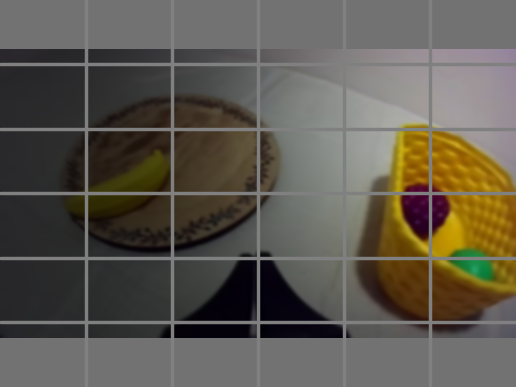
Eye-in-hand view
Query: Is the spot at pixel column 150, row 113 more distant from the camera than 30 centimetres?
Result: Yes.
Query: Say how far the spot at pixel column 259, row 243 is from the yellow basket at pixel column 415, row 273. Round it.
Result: 16 centimetres.
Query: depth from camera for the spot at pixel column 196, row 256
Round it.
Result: 30 centimetres.
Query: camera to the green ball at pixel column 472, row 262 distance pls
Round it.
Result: 25 centimetres.
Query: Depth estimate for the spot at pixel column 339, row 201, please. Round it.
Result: 37 centimetres.
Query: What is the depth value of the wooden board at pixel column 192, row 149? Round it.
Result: 40 centimetres.
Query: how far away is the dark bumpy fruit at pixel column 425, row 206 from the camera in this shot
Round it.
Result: 32 centimetres.
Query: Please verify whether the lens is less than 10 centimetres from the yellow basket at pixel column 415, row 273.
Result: No.
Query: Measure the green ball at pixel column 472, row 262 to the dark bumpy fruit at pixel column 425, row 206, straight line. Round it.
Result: 9 centimetres.
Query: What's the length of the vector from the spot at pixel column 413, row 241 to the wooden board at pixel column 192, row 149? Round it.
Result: 31 centimetres.
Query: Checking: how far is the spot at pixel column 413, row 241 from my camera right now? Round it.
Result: 21 centimetres.
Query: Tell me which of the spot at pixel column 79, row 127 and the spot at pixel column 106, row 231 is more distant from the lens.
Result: The spot at pixel column 79, row 127.
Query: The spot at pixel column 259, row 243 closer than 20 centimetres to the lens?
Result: No.
